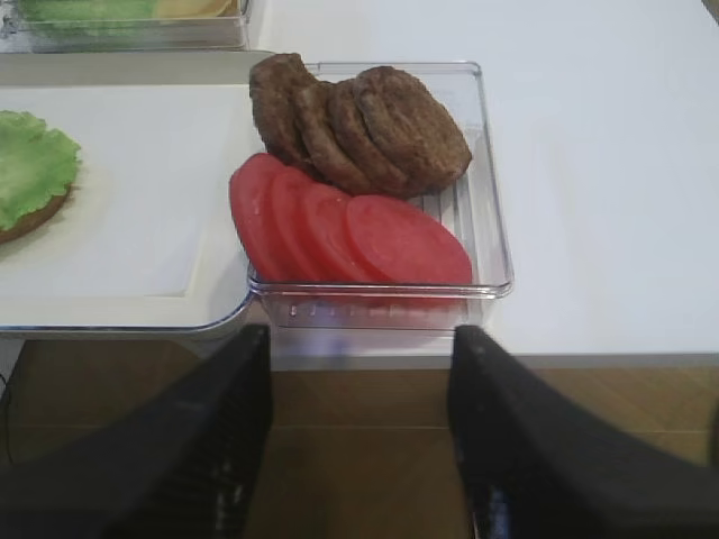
Seen from the camera, the hamburger at column 33, row 217 lies at a depth of 339 millimetres.
The lateral shift required before the jaws line up with the hamburger at column 33, row 217 is 200 millimetres to the left.
